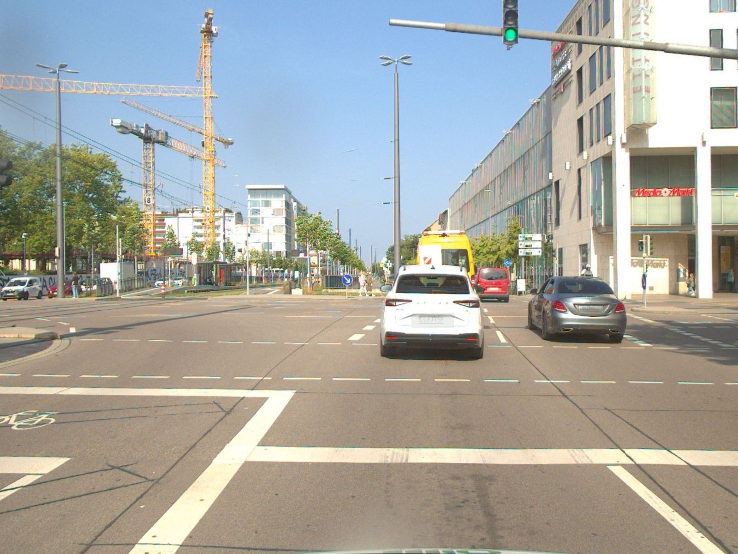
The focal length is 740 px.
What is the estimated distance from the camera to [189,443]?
6.79 m

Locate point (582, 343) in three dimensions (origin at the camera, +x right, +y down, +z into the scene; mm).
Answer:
(4720, 1390, 16275)

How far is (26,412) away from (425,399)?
444 cm

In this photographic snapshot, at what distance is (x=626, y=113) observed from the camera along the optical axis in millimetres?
46874

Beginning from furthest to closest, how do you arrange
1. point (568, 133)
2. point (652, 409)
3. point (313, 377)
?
point (568, 133) > point (313, 377) > point (652, 409)

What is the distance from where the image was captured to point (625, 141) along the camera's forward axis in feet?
153

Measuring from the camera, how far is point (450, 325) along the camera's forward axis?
1209 cm

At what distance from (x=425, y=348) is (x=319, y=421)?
15.4 feet

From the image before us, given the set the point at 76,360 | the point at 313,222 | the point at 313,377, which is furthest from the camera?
the point at 313,222

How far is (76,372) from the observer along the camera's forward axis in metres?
11.2

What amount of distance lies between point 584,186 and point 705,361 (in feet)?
141

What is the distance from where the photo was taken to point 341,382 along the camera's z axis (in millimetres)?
10356

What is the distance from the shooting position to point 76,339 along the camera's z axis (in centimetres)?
1598

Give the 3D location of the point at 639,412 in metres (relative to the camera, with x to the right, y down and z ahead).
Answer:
(3.04, 1.45, 8.26)

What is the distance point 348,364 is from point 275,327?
8.00 meters

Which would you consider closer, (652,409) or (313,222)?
(652,409)

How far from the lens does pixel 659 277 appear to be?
173 ft

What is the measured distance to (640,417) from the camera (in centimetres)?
797

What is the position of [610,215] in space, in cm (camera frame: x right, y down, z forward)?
(1644, -398, 5015)

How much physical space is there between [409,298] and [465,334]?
1.06m

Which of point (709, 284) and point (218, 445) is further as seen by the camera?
point (709, 284)

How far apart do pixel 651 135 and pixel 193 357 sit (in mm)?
40841

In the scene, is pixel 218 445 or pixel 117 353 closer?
pixel 218 445
